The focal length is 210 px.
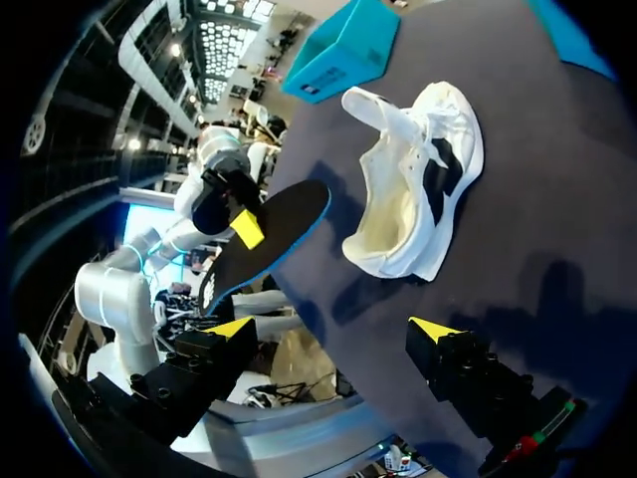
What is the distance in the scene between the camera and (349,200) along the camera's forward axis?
16.48 inches

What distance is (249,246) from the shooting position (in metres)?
0.216

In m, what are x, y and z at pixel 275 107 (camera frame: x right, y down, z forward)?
(-1.490, -3.578, 4.443)

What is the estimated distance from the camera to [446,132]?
195 mm

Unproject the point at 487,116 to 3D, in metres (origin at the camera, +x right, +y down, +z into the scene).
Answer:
(0.215, -0.179, 0.189)

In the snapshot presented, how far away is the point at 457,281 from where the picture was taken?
0.224 m

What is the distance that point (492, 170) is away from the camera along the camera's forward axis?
19.3 centimetres

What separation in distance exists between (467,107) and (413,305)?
0.281 m

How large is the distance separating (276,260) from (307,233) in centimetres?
3.9

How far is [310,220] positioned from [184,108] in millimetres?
8323

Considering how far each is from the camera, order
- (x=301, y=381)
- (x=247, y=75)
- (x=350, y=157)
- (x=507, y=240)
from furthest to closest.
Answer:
(x=247, y=75), (x=301, y=381), (x=350, y=157), (x=507, y=240)

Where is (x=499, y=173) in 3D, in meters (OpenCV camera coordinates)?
(0.204, -0.087, 0.185)

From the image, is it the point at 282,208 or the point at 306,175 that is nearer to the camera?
the point at 282,208

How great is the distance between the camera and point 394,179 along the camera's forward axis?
0.247 metres

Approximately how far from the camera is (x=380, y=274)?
0.728ft

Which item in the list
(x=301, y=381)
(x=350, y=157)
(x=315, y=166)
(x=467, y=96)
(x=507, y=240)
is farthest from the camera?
(x=301, y=381)

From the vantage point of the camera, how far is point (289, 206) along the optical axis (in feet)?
0.728

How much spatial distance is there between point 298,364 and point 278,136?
8.512ft

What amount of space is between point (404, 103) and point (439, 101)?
142 mm

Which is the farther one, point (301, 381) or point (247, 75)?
point (247, 75)

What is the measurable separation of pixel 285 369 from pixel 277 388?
593mm

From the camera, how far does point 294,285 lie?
0.572 metres

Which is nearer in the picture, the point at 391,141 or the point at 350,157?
the point at 391,141
